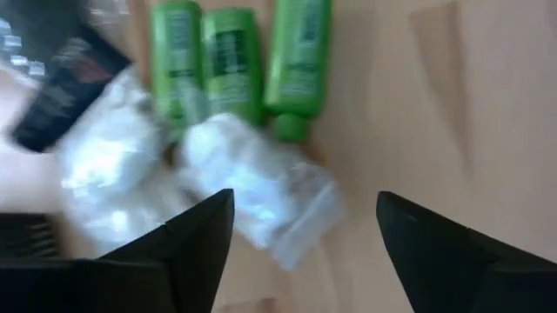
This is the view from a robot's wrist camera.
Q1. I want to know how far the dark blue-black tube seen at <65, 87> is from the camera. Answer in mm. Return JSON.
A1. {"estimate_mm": 207}

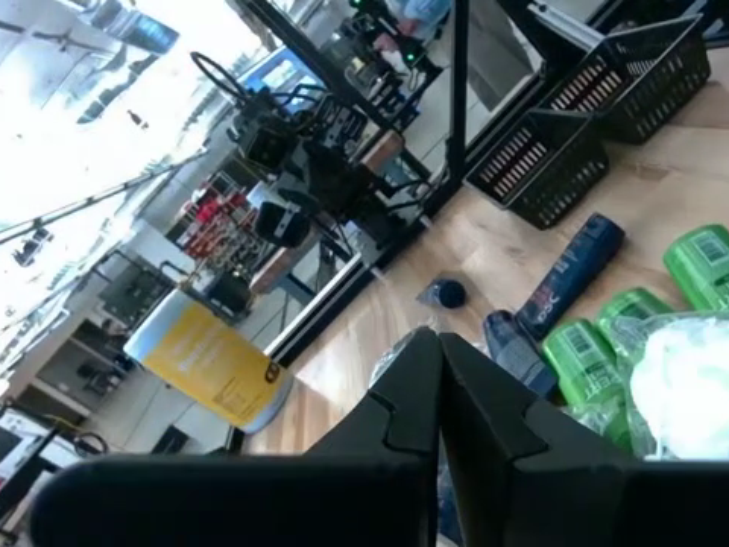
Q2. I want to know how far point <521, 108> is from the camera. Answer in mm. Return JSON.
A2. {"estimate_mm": 725}

